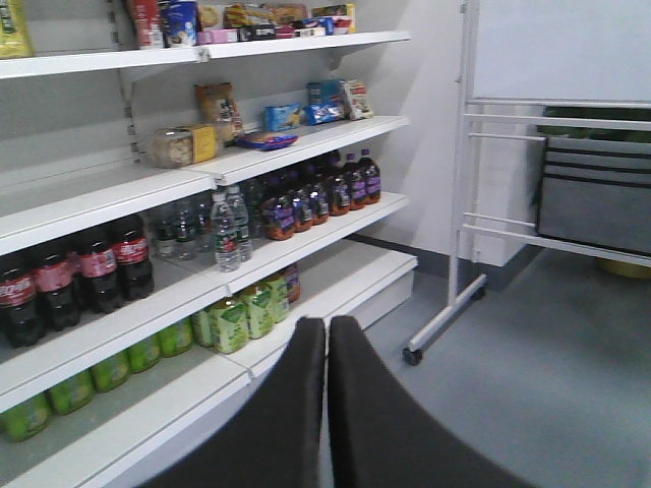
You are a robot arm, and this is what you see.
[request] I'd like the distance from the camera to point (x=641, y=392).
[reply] 1.45m
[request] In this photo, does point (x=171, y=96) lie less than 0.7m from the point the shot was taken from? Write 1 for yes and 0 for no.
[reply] 0
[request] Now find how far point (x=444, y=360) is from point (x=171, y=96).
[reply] 1.18m
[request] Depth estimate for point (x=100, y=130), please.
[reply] 1.33m
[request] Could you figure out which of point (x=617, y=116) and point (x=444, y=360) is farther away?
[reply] point (x=444, y=360)
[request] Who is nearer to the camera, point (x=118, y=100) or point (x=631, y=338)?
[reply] point (x=118, y=100)
